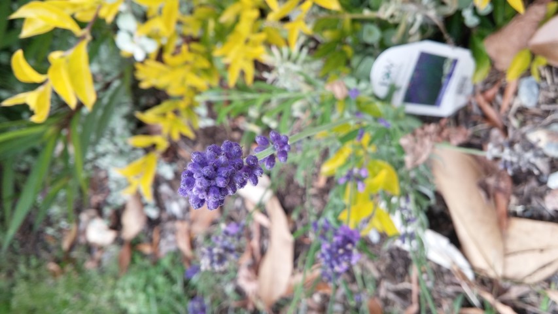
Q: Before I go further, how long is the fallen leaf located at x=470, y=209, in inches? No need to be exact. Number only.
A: 4
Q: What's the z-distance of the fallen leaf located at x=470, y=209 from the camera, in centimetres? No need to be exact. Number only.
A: 45
